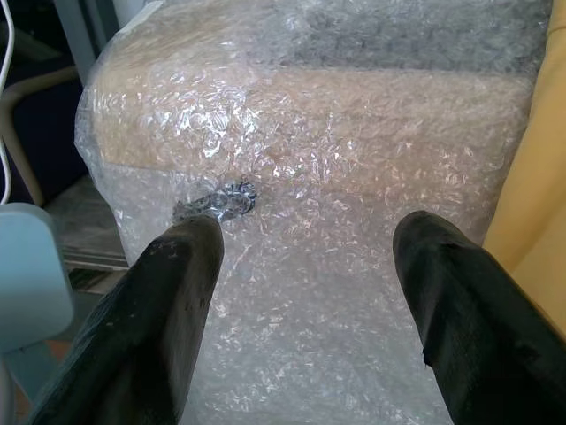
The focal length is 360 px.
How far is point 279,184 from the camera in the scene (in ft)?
0.537

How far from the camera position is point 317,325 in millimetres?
194

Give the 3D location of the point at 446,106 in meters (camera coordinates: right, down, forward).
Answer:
(0.062, -0.040, 0.137)

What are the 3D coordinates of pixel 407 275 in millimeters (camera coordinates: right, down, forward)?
(32, 17, 93)

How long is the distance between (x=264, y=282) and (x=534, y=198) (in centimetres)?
12.4

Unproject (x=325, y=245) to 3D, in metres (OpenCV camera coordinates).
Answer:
(0.019, 0.016, 0.170)

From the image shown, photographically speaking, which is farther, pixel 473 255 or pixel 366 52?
pixel 366 52

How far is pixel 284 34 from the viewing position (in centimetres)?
17.2

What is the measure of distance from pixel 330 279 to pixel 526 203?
89 mm

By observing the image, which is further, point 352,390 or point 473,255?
point 352,390

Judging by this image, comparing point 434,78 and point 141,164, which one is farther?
point 141,164

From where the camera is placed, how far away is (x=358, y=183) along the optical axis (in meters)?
0.154

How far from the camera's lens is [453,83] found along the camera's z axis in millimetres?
139

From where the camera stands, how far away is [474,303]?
0.209 ft

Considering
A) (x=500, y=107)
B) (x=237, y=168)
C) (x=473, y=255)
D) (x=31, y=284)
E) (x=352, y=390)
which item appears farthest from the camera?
(x=31, y=284)

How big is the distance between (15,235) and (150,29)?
0.356m

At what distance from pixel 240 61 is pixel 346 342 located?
0.500 feet

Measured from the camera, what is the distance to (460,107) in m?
0.136

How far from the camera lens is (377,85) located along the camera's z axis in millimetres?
145

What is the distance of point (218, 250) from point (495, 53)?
0.133 m

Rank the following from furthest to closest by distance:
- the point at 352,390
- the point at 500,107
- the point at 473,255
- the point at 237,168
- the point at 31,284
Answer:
the point at 31,284 > the point at 352,390 > the point at 237,168 > the point at 500,107 > the point at 473,255

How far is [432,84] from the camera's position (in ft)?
0.461

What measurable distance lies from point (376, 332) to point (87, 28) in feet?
2.420
